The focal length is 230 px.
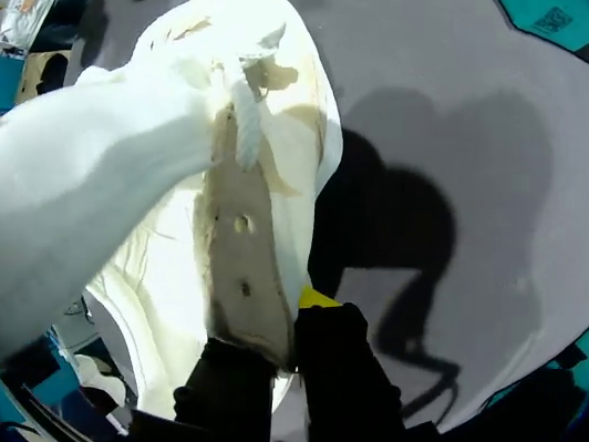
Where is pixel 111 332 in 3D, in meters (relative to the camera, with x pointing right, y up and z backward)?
(-0.291, -0.192, -0.262)

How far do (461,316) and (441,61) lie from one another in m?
0.193

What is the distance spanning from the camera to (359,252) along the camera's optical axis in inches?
6.02

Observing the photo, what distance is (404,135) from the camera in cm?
13.1

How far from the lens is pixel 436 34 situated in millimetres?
107

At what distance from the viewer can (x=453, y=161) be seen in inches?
4.98

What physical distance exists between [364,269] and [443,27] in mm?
195

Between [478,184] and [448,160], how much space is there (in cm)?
3.0

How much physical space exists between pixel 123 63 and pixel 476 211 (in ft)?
1.202

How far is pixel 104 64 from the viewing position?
0.570 feet

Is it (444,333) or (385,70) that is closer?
(385,70)

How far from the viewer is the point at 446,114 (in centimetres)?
12.1

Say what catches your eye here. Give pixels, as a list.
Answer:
- shoe (243, 248)

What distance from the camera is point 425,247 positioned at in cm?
14.2

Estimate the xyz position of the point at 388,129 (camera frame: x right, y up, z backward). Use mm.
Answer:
(60, 57, -133)

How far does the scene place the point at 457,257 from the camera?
13.7cm
